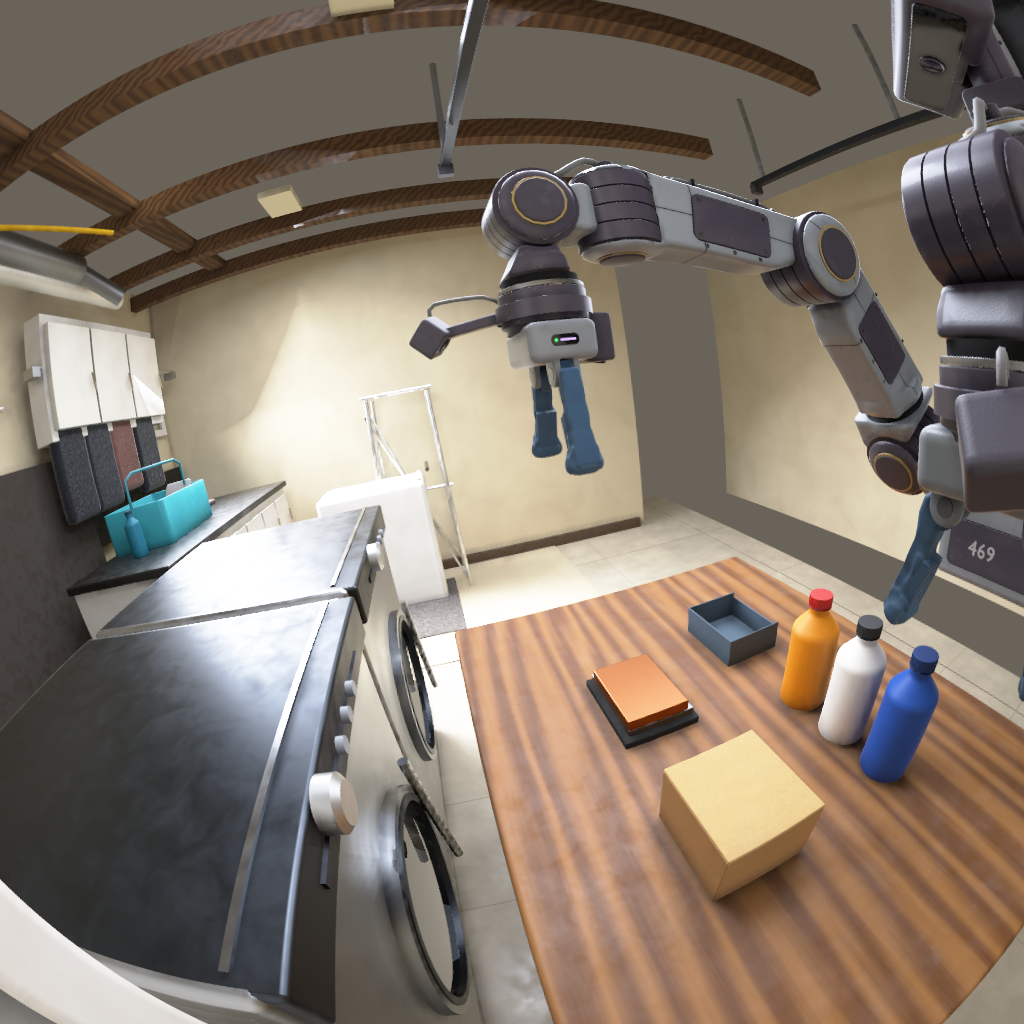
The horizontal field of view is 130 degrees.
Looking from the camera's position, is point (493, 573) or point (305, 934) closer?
point (305, 934)

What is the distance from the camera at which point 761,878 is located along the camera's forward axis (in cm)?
34.1

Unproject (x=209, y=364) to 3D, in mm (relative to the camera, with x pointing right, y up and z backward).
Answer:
(-2308, 1126, -2789)

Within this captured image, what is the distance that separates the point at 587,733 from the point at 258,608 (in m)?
0.687

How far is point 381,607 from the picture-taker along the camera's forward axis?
1217mm

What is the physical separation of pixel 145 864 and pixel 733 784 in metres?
0.623

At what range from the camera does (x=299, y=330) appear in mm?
2897

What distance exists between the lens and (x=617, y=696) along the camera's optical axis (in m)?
0.667

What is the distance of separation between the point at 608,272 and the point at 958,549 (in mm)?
3561

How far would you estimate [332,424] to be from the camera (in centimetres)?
312.8

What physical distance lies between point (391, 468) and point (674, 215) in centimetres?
320.2

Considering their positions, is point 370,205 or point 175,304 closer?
point 370,205

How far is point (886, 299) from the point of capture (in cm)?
195.8

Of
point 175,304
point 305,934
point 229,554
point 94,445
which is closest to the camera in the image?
point 305,934

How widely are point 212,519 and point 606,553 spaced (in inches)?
106.62

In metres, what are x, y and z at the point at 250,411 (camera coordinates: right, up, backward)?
(-1.970, 0.757, -2.959)

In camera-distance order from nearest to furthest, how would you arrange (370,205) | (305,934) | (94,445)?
(305,934) → (94,445) → (370,205)

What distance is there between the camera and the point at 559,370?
283 mm

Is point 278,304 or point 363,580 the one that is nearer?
point 363,580

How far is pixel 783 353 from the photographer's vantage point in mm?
3080

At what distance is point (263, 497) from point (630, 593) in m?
2.410

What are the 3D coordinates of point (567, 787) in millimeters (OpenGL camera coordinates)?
(79, -390, -556)

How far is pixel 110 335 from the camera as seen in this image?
175.4cm
